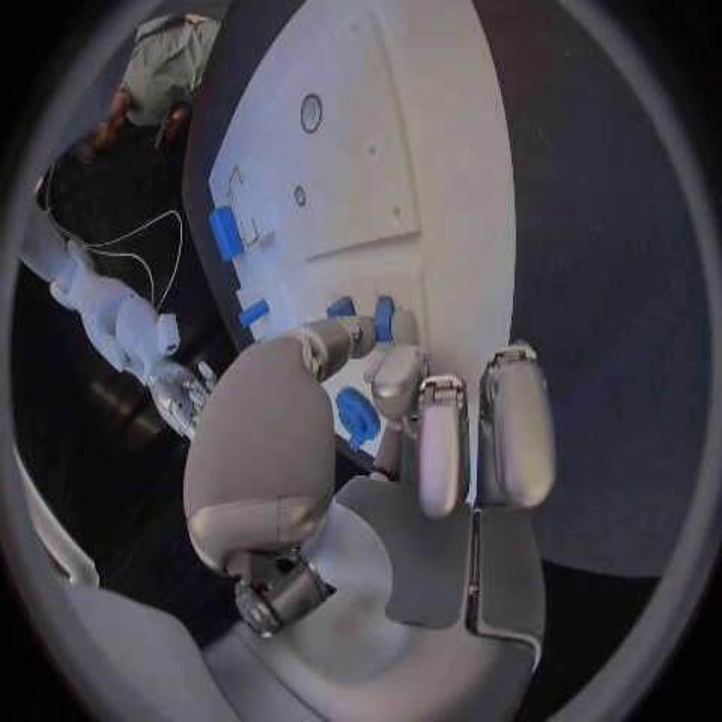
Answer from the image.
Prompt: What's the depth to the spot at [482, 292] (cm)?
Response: about 10.0 cm

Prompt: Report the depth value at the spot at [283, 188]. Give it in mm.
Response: about 141 mm

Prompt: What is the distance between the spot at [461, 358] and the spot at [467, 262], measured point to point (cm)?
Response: about 5.1 cm

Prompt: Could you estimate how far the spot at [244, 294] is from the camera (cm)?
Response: about 29.6 cm

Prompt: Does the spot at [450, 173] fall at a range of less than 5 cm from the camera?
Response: no

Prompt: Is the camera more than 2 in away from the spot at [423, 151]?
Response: yes

